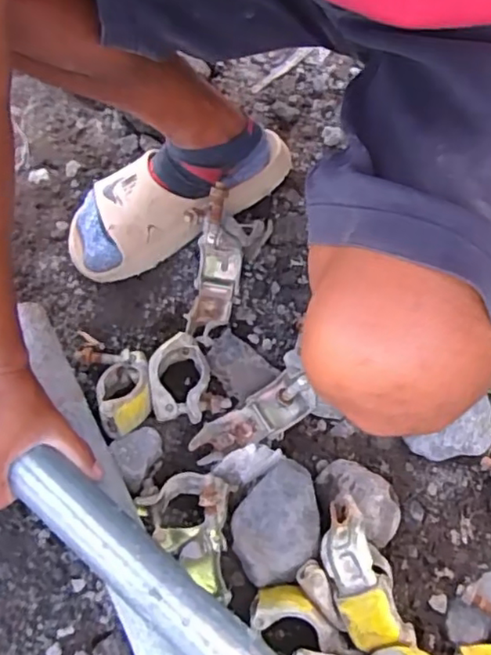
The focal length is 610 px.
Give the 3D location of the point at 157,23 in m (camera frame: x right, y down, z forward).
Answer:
(-0.063, -0.218, 0.435)

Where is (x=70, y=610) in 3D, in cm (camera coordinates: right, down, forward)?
(-15.3, 24.9, 55.6)

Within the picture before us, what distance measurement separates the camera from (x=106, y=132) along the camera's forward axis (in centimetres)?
78.8

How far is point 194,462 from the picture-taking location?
0.61m

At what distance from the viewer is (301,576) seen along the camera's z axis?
53.7 centimetres

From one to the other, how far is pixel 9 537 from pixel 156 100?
424 mm

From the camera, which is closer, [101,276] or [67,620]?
[67,620]

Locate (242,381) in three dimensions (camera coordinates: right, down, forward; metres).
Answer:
(-0.002, 0.057, 0.648)

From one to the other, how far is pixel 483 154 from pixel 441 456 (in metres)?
0.35

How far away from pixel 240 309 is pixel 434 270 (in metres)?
0.39

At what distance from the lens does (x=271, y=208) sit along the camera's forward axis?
71.9 cm

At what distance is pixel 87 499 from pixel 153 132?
0.47 meters

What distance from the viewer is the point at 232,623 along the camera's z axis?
464 mm

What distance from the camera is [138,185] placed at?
0.67 m

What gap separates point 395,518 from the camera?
1.871 feet

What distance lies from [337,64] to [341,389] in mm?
649

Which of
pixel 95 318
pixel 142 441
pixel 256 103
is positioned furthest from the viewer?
pixel 256 103

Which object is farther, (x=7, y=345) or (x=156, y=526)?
(x=156, y=526)

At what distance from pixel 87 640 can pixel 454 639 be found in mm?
330

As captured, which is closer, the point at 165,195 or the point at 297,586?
the point at 297,586

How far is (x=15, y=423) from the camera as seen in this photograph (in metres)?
0.50

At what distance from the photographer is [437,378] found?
31.1 centimetres

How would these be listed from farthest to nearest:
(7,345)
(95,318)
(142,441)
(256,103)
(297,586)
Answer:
1. (256,103)
2. (95,318)
3. (142,441)
4. (297,586)
5. (7,345)
